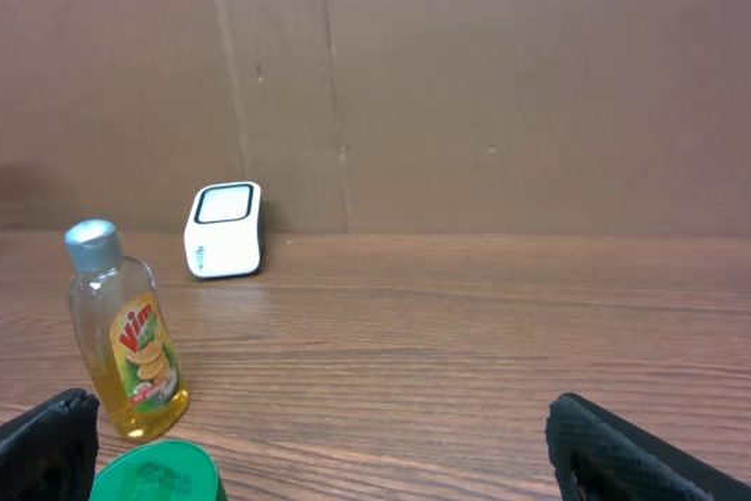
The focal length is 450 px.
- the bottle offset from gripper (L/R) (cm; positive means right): -14.2
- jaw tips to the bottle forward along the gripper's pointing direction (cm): 17.9
